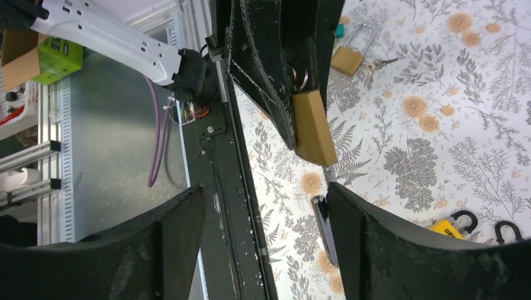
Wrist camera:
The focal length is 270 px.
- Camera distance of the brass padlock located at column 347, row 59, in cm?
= 54.0
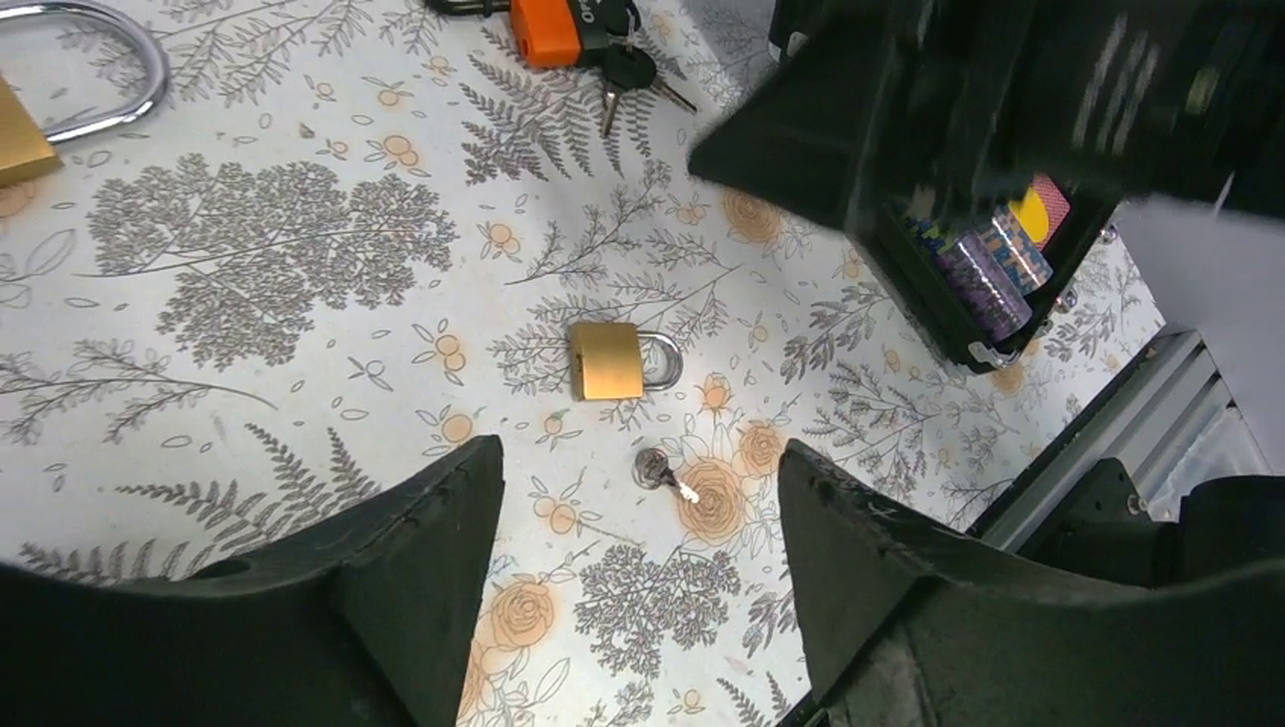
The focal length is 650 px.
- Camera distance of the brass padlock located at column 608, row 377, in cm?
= 30.3
